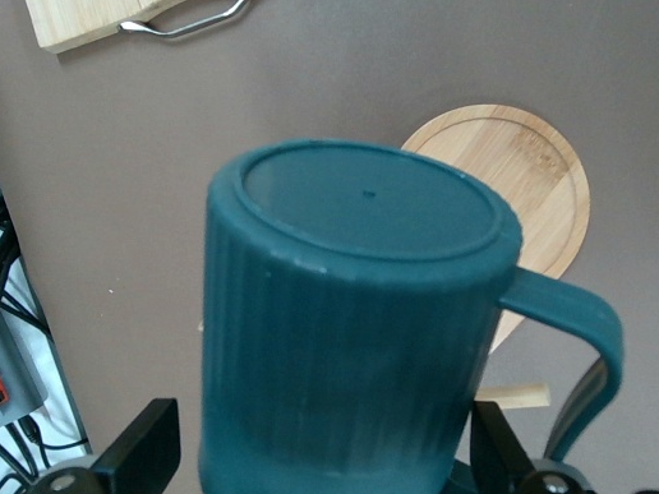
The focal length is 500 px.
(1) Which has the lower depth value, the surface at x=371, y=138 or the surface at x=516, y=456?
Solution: the surface at x=516, y=456
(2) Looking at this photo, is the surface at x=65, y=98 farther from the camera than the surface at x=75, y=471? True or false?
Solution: true
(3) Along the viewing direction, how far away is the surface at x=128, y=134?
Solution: 382 mm
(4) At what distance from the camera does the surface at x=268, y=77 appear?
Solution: 354 mm
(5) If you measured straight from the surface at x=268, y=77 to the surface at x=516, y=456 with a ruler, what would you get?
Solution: 306 mm
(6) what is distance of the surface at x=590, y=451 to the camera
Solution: 348 mm
